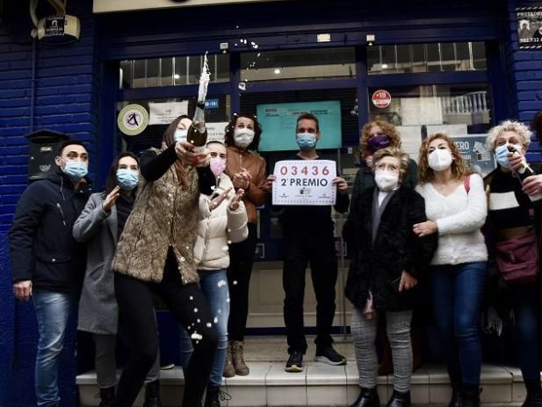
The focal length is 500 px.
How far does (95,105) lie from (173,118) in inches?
30.1

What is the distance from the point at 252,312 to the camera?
17.5ft

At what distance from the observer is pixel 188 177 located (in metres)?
2.95

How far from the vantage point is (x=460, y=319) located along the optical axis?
329 centimetres

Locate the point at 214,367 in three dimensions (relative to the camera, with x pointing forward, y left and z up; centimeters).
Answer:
(351, 39, -114)

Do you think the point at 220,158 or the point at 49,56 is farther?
the point at 49,56

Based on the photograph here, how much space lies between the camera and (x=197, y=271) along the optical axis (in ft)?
11.0

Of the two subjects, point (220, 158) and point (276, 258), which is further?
point (276, 258)

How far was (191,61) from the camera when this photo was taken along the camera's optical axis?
17.1 feet

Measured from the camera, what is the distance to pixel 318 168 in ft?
13.1

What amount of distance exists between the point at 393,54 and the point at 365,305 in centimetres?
272

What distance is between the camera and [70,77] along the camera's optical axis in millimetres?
4824

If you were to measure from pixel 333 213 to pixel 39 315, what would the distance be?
2833 mm

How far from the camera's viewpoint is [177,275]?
115 inches

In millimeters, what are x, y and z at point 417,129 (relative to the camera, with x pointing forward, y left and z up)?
(4887, -1462, 737)

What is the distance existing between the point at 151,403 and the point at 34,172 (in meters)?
2.28

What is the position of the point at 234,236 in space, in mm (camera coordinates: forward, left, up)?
(3591, 256, -231)

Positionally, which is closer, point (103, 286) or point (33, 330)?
point (103, 286)

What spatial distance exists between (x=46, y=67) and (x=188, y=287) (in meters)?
3.15

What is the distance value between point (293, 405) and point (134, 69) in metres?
3.64

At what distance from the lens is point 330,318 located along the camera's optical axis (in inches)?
163
